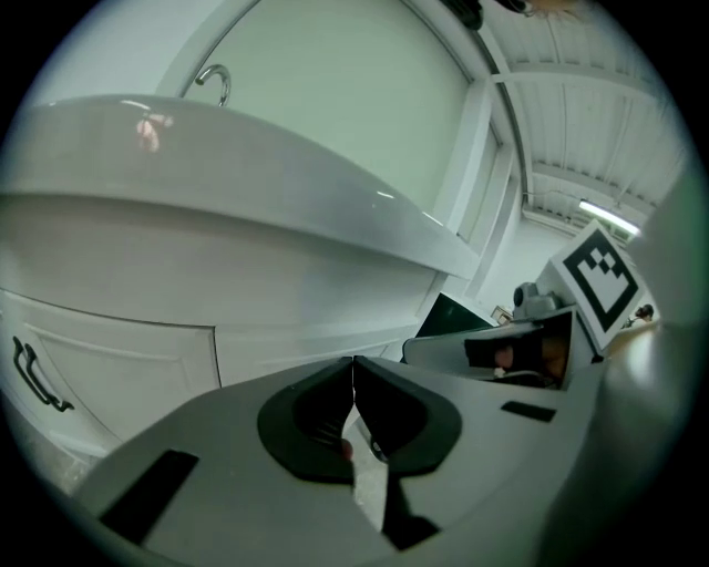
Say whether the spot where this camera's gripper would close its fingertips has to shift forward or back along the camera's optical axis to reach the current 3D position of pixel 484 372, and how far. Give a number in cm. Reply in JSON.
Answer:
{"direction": "back", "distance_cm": 2.9}

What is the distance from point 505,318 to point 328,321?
2617mm

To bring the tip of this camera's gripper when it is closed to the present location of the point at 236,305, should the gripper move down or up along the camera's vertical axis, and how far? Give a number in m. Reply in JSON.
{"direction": "up", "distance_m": 0.031}

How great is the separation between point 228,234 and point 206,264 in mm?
28

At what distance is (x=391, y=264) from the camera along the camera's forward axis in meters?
0.192

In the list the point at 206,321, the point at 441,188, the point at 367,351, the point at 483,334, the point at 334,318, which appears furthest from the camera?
the point at 441,188

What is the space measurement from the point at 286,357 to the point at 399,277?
165mm

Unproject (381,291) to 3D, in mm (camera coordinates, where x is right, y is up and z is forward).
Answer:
(35, -17, 204)

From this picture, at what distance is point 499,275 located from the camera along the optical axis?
2.650 metres

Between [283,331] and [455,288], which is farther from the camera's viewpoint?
[455,288]

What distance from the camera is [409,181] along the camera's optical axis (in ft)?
3.026

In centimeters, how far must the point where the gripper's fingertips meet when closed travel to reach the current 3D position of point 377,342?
14.3

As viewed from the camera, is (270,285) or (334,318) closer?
(270,285)

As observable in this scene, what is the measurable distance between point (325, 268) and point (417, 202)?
3.662 ft

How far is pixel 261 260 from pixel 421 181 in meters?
1.187

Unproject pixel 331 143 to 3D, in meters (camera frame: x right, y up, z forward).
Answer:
(-0.093, 0.589, 0.610)

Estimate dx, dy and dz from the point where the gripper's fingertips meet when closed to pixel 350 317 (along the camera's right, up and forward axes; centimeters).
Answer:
(-1.1, 0.7, 8.1)

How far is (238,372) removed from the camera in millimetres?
139

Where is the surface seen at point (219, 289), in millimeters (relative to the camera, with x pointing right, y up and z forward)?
(-101, -9, 106)

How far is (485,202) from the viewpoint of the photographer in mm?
1532

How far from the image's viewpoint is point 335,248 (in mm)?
143

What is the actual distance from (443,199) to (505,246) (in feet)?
7.326

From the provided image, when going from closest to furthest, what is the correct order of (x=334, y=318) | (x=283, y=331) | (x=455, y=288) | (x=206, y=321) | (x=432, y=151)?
1. (x=206, y=321)
2. (x=283, y=331)
3. (x=334, y=318)
4. (x=432, y=151)
5. (x=455, y=288)

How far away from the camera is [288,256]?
0.405 ft

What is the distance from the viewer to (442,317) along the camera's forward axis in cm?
40.2

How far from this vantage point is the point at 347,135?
2.044ft

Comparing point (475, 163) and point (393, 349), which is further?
point (475, 163)
